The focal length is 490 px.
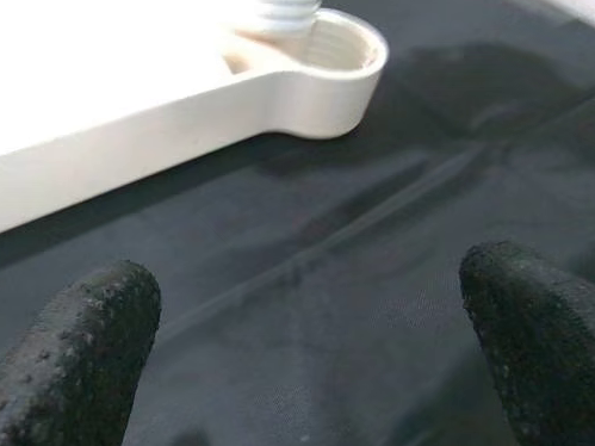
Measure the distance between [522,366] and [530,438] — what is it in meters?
0.011

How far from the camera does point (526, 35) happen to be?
389mm

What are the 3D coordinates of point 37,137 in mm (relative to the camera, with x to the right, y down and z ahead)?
(-90, -30, 165)

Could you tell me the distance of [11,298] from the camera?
0.556 feet

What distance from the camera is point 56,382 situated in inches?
2.35

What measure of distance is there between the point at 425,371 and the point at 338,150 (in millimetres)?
121

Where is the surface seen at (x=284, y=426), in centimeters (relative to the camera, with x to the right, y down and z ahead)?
(-0.5, 7.0, 16.4)

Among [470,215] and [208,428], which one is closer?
[208,428]

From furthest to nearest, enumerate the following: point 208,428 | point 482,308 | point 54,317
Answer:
point 208,428, point 482,308, point 54,317

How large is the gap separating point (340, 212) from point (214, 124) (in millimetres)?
72

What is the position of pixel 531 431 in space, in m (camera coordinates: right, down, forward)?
(0.038, 0.034, 0.079)

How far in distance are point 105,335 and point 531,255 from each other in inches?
2.92

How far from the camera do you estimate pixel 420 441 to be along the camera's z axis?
0.172 meters

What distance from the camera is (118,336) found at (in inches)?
3.02

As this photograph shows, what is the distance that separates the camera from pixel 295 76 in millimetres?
208

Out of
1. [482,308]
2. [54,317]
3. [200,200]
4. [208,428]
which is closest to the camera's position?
[54,317]

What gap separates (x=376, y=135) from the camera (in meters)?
0.271

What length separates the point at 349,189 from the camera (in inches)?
9.56

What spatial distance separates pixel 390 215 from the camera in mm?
238

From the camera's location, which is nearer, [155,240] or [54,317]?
[54,317]

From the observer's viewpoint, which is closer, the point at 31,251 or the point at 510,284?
the point at 510,284

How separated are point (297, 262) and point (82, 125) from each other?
100mm

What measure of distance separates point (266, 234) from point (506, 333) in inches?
5.44
